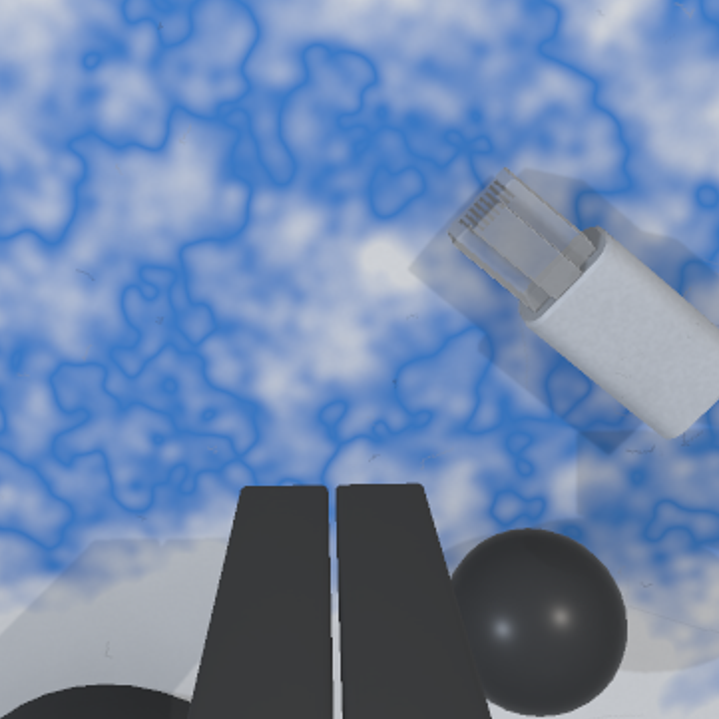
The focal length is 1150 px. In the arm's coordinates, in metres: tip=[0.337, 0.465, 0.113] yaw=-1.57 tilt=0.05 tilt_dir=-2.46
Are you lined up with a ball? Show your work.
Ball: pixel (540, 620)
Going straight down, the gripper lands at: (320, 390)
Error right in the image ≈ 0.027 m
Error up in the image ≈ -0.024 m
Image right, in the arm's axes = (cos(yaw), sin(yaw)) = (cos(-1.57), sin(-1.57)) = (0.001, -1.000)
Image up, in the arm's axes = (-sin(yaw), cos(yaw)) = (1.000, 0.001)
Move = error right · image right + error up · image up = 0.027 · (0.001, -1.000) + (-0.024) · (1.000, 0.001) = (-0.024, -0.027) m
Goal = tip + move = (0.337, 0.465) + (-0.024, -0.027) = (0.313, 0.438) m
Length of the move = √((-0.024)² + (-0.027)²) = 0.036 m
Lined up (within 0.02 m)? 0.036 ≥ 0.02, so no
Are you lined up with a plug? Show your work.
Plug: pixel (600, 307)
Going straight down, the gripper lands at: (320, 390)
Error right in the image ≈ 0.036 m
Error up in the image ≈ 0.016 m
Image right, in the arm's axes = (cos(yaw), sin(yaw)) = (cos(-1.57), sin(-1.57)) = (0.001, -1.000)
Image up, in the arm's axes = (-sin(yaw), cos(yaw)) = (1.000, 0.001)
Move = error right · image right + error up · image up = 0.036 · (0.001, -1.000) + 0.016 · (1.000, 0.001) = (0.016, -0.036) m
Goal = tip + move = (0.337, 0.465) + (0.016, -0.036) = (0.353, 0.429) m
Length of the move = √(0.016² + (-0.036)²) = 0.039 m
Lined up (within 0.02 m)? 0.039 ≥ 0.02, so no
